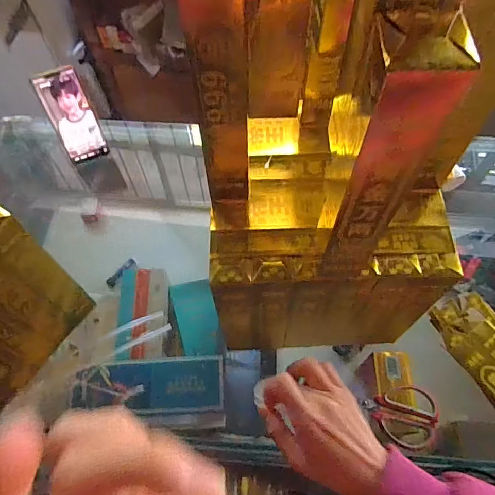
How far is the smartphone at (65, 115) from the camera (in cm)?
69.1
